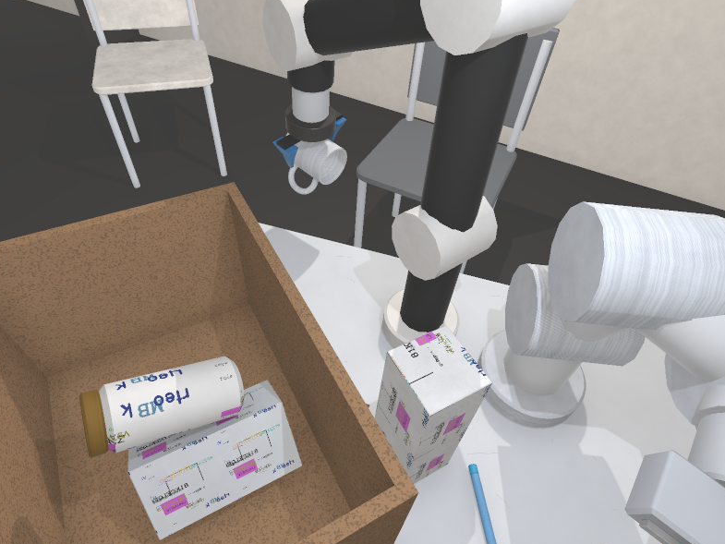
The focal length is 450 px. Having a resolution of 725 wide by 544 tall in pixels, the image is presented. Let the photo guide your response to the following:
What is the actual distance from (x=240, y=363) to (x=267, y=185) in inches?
62.28

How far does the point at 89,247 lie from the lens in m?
0.497

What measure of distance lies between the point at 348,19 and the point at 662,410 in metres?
0.640

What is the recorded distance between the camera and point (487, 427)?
589mm

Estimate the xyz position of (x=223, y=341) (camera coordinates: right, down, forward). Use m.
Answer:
(-0.200, 0.099, 0.647)

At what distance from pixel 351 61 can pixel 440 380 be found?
251.7 centimetres

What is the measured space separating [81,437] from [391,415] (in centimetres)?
37.9

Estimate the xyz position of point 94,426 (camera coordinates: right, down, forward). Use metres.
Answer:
(-0.226, 0.130, 0.382)

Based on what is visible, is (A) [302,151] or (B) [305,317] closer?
(B) [305,317]

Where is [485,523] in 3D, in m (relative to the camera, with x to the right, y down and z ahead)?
(0.137, 0.280, 0.503)

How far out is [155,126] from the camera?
2.364 metres

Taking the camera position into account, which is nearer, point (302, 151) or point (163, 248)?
point (163, 248)

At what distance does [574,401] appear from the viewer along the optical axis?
1.914 feet

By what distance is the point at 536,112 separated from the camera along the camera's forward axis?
2283 mm

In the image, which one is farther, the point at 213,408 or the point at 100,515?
the point at 100,515

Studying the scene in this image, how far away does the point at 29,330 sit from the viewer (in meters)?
0.530

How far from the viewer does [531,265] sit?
51.2cm

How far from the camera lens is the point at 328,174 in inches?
30.26

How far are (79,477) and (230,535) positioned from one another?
0.188m

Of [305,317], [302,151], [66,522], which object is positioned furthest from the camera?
[302,151]

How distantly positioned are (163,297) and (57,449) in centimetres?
21.0

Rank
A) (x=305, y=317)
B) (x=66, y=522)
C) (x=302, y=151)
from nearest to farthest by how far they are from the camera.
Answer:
(x=305, y=317) → (x=66, y=522) → (x=302, y=151)

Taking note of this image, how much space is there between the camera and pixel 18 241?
459 mm
